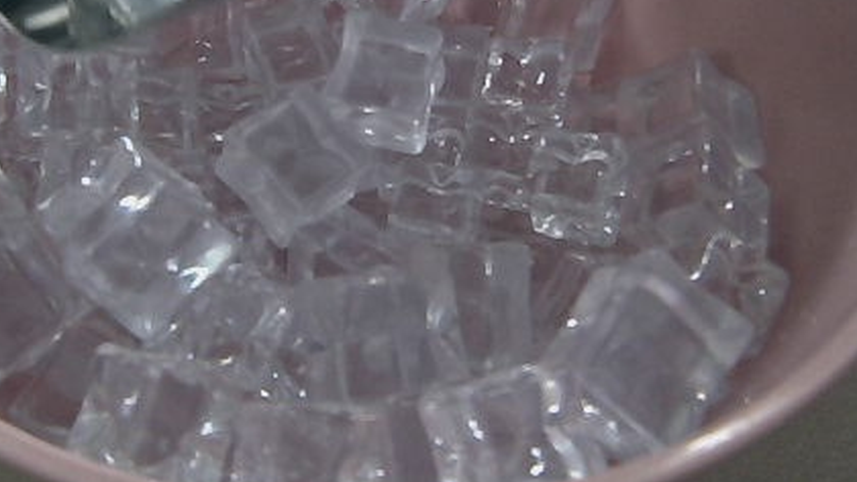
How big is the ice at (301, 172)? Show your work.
Physical size ≈ 2.7 cm
Edge pixels: (252, 115), (333, 209)
Size in the image = √((333 - 252)² + (209 - 115)²) = 124 px
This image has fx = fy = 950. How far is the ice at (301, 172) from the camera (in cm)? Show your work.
Depth = focal length × physical size / size in the image = 950 × 2.7 / 124 = 20.7 cm
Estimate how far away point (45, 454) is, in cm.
11.2
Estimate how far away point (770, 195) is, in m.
0.194
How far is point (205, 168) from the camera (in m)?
0.201
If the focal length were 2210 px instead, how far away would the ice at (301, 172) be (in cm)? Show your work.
Depth = focal length × physical size / size in the image = 2210 × 2.7 / 124 = 48.1 cm
